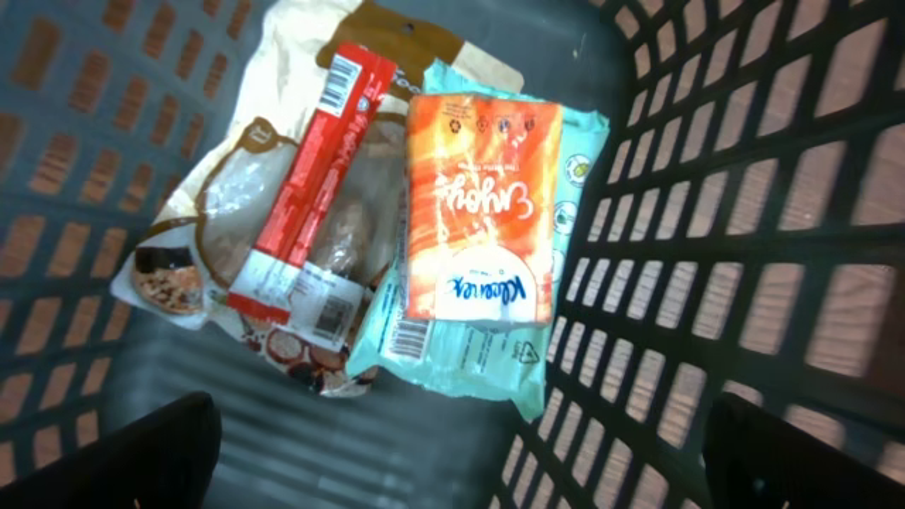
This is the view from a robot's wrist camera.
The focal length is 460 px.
Are my finger tips less than 0.2 m off from the basket at pixel 733,291? Answer yes or no.
Answer:
Yes.
Work out how far the gripper fingertips are from the red stick packet at pixel 359,78. Report lengths in meters.
Answer:
0.219 m.
